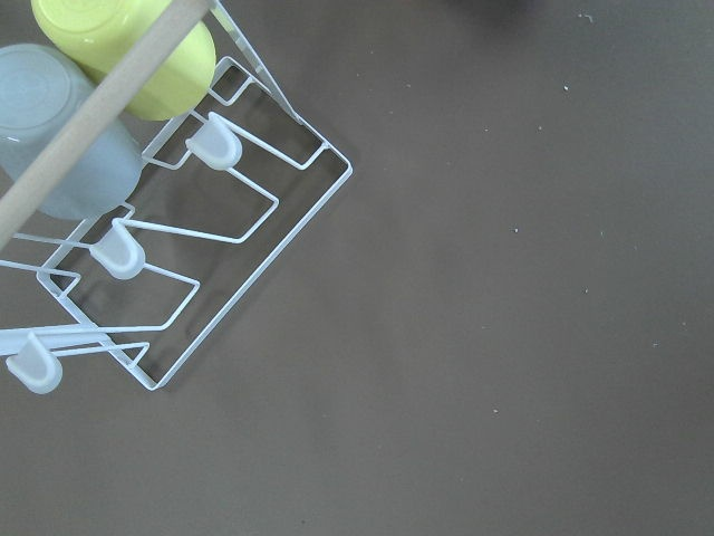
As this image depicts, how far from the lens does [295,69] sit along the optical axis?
0.409 metres

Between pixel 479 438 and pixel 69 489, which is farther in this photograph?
pixel 69 489

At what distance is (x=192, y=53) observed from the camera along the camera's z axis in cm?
31.5

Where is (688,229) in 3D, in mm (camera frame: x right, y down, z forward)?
(240, -30, 375)

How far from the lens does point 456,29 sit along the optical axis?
399 mm

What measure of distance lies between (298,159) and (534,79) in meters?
0.189

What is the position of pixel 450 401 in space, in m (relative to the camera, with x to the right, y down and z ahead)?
(0.069, 0.096, 0.384)

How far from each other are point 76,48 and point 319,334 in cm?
23.9

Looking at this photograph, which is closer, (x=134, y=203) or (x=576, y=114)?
(x=576, y=114)

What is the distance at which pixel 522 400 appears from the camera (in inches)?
14.95

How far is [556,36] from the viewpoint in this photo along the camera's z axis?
1.284ft

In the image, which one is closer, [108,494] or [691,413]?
[691,413]

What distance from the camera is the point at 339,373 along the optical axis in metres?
0.393

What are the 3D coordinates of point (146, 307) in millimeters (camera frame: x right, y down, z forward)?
(-167, 29, 410)

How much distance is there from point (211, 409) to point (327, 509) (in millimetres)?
116

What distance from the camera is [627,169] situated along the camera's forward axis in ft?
1.251

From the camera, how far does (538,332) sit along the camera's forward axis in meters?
0.381

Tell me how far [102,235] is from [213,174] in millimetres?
103

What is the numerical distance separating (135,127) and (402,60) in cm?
21.9

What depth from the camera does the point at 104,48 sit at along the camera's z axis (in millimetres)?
271

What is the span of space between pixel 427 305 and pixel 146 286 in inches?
8.71
